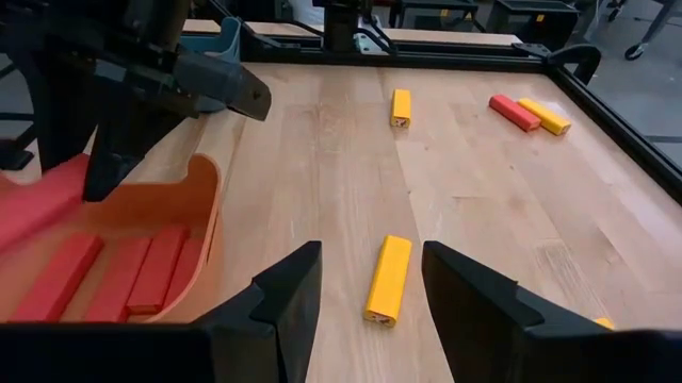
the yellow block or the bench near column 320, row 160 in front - The yellow block.
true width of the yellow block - 1.0 in.
